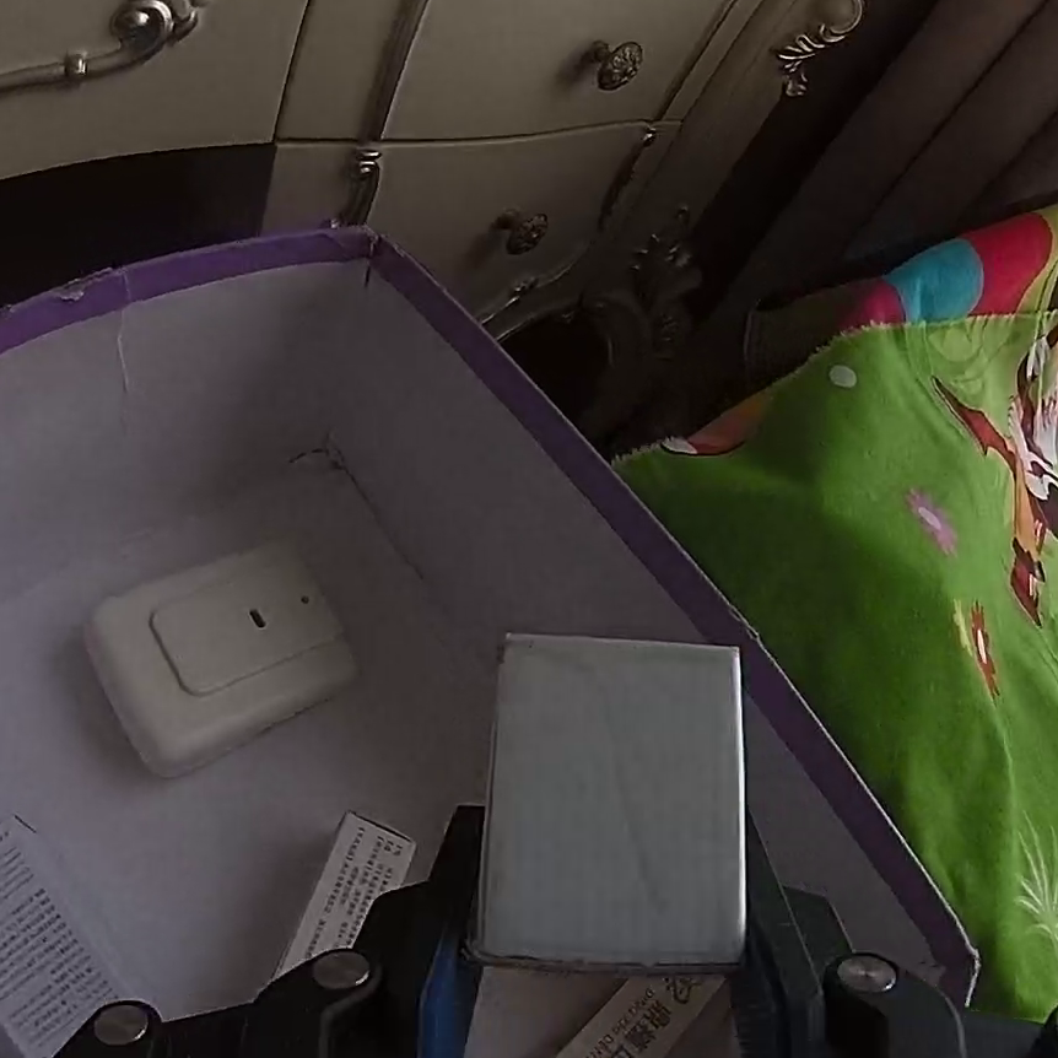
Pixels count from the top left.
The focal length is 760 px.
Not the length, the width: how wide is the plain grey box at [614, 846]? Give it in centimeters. 3.2 centimeters.
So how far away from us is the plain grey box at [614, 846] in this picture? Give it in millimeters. 90 millimeters.
